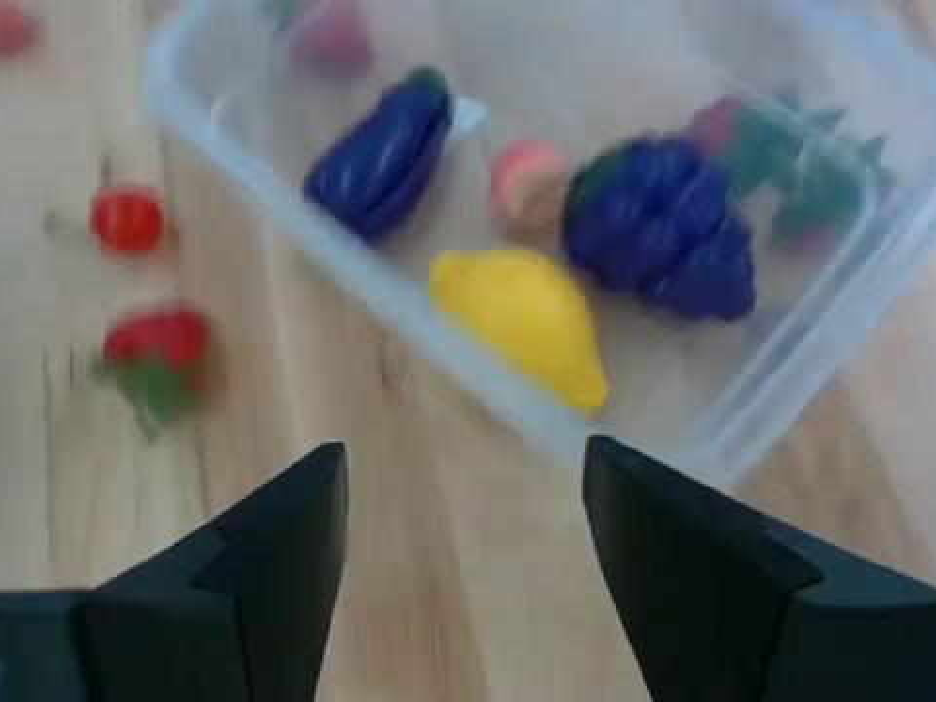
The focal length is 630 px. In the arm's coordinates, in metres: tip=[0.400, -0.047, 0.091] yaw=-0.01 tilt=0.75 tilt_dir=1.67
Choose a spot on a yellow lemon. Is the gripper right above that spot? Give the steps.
Yellow lemon: pixel (507, 293)
Spot straight below the gripper: (467, 537)
Offset right in the image ~ 0.013 m
Offset up in the image ~ 0.061 m
Image right, in the arm's axes = (cos(yaw), sin(yaw)) = (cos(-0.01), sin(-0.01)) = (1.000, -0.010)
Image up, in the arm's axes = (-sin(yaw), cos(yaw)) = (0.010, 1.000)
Move = offset right * image right + offset up * image up = 0.013 * (1.000, -0.010) + 0.061 * (0.010, 1.000) = (0.014, 0.061) m
New position = tip + move = (0.400, -0.047) + (0.014, 0.061) = (0.414, 0.014) m
Distance to move = sqrt(0.014**2 + 0.061**2) = 0.063 m
Lined up (within 0.02 m)? 0.063 >= 0.02, so no
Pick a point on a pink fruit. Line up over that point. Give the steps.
Pink fruit: pixel (330, 49)
Spot straight below the gripper: (467, 537)
Offset right in the image ~ -0.050 m
Offset up in the image ~ 0.195 m
Image right, in the arm's axes = (cos(yaw), sin(yaw)) = (cos(-0.01), sin(-0.01)) = (1.000, -0.010)
Image up, in the arm's axes = (-sin(yaw), cos(yaw)) = (0.010, 1.000)
Move = offset right * image right + offset up * image up = -0.050 * (1.000, -0.010) + 0.195 * (0.010, 1.000) = (-0.048, 0.196) m
New position = tip + move = (0.400, -0.047) + (-0.048, 0.196) = (0.352, 0.149) m
Distance to move = sqrt((-0.048)**2 + 0.196**2) = 0.202 m
Lined up already (within 0.02 m)? 0.202 >= 0.02, so no
